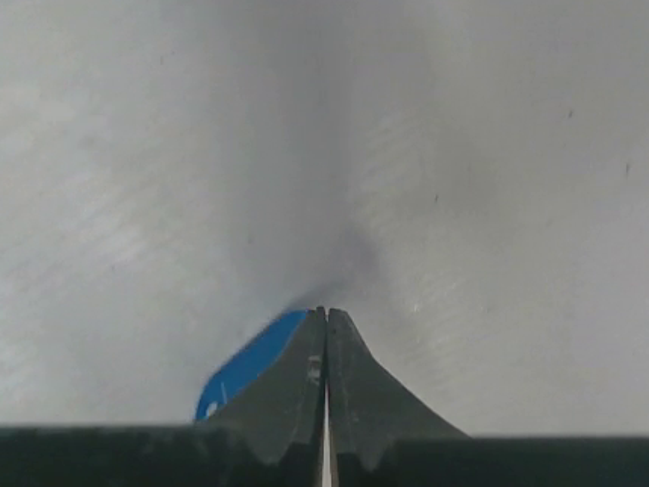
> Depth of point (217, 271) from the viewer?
Approx. 16.6 cm.
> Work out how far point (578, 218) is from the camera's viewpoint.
Approx. 17.2 cm.
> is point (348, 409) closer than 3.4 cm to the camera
No.
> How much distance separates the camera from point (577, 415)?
Approx. 20.2 cm.
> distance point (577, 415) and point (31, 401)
Approx. 17.9 cm.
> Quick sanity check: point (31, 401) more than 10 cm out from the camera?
Yes.
